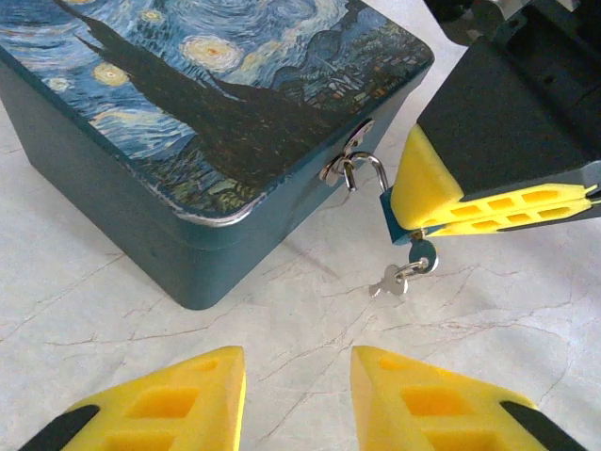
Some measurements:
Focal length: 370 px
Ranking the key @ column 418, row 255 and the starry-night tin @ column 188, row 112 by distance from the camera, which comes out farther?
the key
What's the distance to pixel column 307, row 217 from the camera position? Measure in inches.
about 8 in
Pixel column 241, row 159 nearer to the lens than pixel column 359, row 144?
yep
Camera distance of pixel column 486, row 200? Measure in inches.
about 5 in
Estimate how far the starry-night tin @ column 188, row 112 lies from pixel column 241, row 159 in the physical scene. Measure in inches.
about 1 in
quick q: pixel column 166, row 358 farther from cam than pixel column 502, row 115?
yep
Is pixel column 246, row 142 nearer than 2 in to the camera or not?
nope
